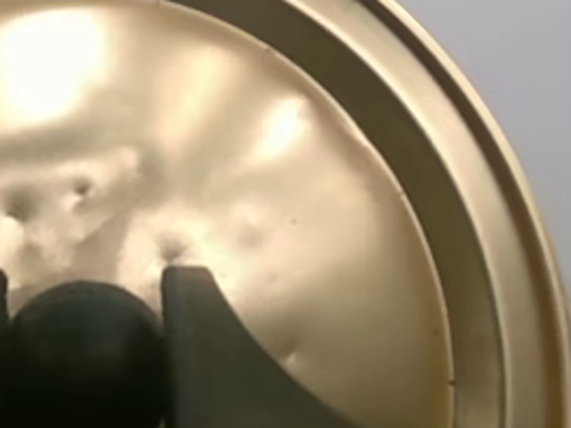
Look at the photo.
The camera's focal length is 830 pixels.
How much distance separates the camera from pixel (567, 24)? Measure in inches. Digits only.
15
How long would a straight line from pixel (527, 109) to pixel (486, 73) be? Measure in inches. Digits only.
1
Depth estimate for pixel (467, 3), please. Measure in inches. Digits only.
15
